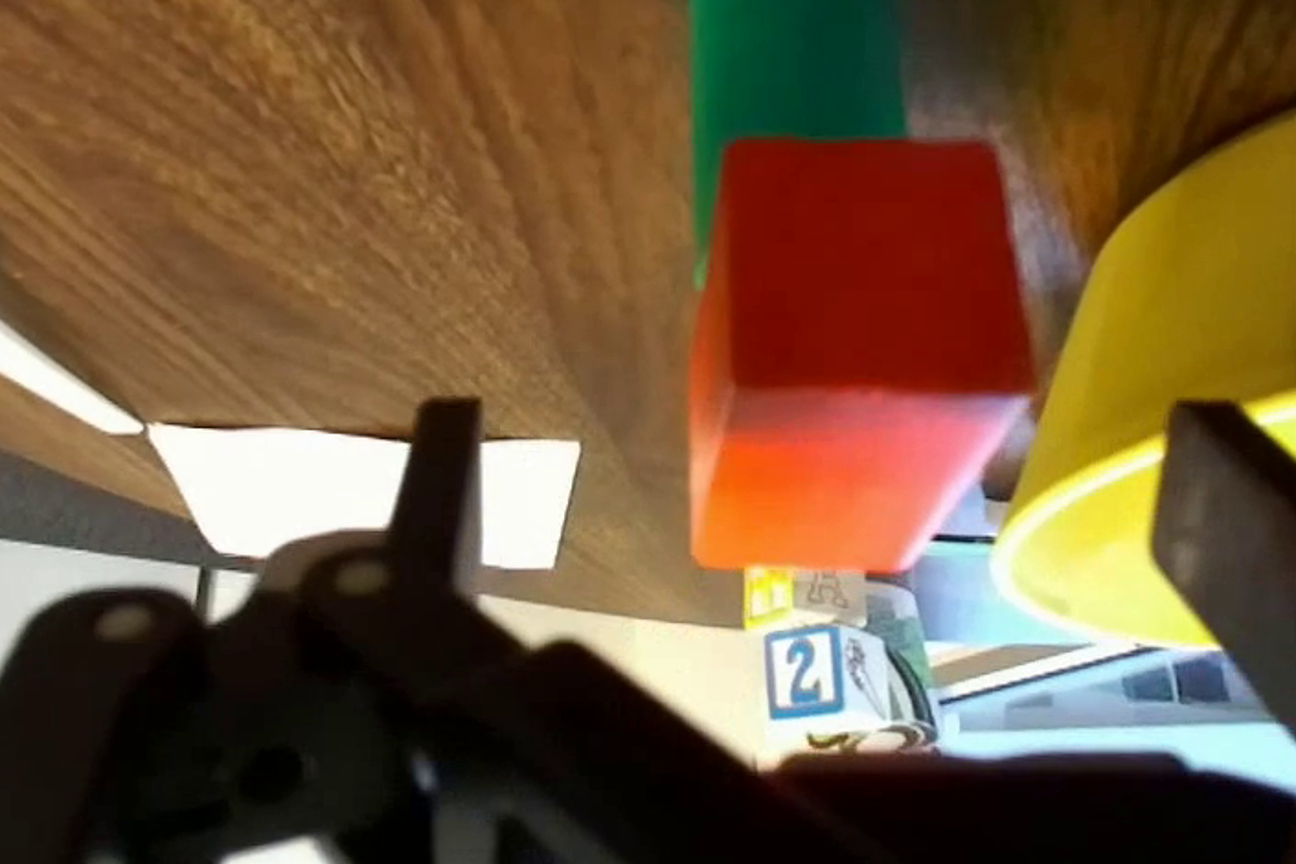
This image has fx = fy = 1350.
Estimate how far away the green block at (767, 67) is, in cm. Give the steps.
True size: about 2.8 cm
Edges: (690, 69), (902, 65)
Apparent size = sqrt((902 - 690)^2 + (69 - 65)^2) = 212 px
Depth = focal length * true size / apparent size = 1350 * 2.8 / 212 = 17.8 cm
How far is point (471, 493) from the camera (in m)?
0.14
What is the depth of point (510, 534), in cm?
48.4
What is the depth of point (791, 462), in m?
0.15
